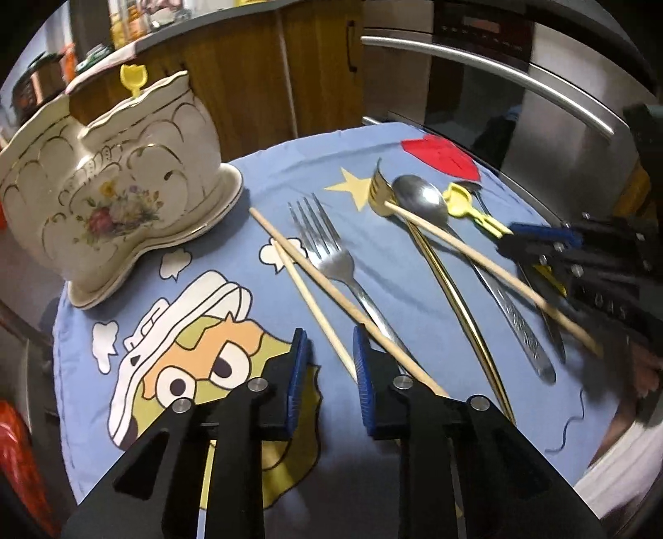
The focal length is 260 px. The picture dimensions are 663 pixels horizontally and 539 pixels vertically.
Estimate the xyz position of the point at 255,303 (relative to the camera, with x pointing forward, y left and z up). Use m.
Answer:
(0.144, 0.045, -0.017)

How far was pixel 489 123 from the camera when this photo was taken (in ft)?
1.035

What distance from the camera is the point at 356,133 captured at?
0.824ft

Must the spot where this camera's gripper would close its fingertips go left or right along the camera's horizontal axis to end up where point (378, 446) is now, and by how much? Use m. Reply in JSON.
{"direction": "right", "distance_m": 0.022}

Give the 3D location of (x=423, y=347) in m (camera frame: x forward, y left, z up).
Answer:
(0.122, -0.047, -0.038)

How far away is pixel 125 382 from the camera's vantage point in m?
0.112

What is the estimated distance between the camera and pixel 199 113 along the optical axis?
0.393 ft

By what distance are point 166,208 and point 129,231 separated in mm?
36

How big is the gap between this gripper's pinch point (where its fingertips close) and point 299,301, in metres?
0.029

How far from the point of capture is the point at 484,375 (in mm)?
109

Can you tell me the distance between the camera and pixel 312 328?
133 millimetres

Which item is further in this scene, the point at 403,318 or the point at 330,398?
the point at 403,318

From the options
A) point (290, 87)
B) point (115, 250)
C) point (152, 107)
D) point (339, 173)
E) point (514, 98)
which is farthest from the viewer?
point (290, 87)

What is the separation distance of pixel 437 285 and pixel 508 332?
0.053m

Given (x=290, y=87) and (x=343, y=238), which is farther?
(x=290, y=87)

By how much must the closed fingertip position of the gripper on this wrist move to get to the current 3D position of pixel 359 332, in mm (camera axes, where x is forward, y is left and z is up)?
(-13, -13, 7)

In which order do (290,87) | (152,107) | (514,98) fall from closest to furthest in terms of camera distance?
(152,107) → (514,98) → (290,87)

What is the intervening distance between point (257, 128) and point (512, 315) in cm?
107.7

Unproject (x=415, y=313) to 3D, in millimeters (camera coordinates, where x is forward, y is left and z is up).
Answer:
(133, -45, -21)

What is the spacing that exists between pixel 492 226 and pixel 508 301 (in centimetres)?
6.0

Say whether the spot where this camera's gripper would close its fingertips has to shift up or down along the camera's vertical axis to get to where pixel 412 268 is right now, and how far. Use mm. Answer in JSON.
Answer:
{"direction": "up", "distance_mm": 38}

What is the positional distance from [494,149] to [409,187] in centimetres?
31.8

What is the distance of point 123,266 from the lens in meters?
0.139

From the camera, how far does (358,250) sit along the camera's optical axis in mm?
160

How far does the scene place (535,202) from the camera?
0.313 metres

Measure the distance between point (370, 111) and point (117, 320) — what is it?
2.192ft

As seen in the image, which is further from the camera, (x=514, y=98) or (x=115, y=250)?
(x=514, y=98)
